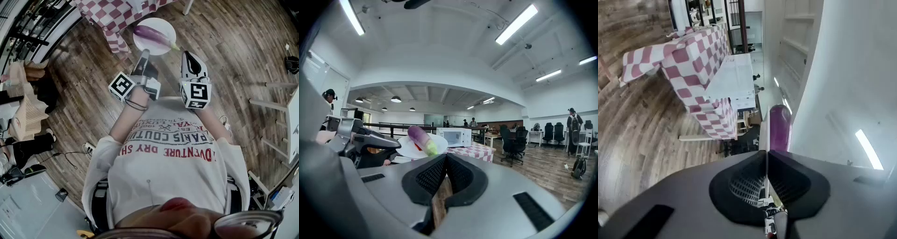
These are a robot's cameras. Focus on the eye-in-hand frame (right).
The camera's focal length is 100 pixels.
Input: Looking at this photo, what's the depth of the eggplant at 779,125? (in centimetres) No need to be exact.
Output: 14 centimetres
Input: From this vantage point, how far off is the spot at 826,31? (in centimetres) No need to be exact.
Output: 87 centimetres
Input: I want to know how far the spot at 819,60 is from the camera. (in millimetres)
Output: 1318 millimetres
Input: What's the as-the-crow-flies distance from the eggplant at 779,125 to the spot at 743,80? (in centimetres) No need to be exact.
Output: 43 centimetres
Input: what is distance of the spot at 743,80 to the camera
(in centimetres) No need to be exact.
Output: 51 centimetres
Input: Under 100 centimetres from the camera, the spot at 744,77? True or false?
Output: true
